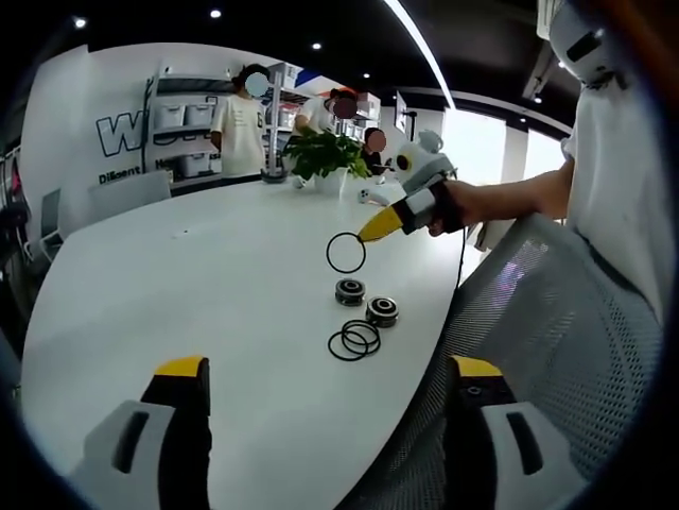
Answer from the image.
Question: Can you measure the metal wheels at (383, 311) to the potted plant at (323, 153), in centimeters? Roughly is fine. Leave out the unit.
Answer: 78

Question: Tell me how far into the scene the potted plant at (323, 153) sits, measured from the camera. Give it in centimeters. Roughly is fine. Leave out the unit.
Answer: 85

Question: What distance separates the metal wheels at (383, 311) from the camera, in centimeters? Roughly is fine. Leave out the unit.
Answer: 26

Question: How much distance separates the camera from point (361, 116), in centimeters? Roughly is fine. Leave out the unit.
Answer: 388

Question: In this picture, how far from the camera is point (480, 233), in centimeters? Roughly is fine. Leave out the unit.
Answer: 91

Question: If I drew a straight line from point (345, 284) to point (437, 340), how long would it be, in centimeters? Roughly is fine. Leave out the unit.
Answer: 15

Question: What's the depth to point (484, 284), in centimeters? Roughly is fine. Leave out the unit.
Answer: 29

Question: From this vantage point, how far off is point (345, 284), in centimeters? Roughly is fine. Leave out the unit.
Answer: 31

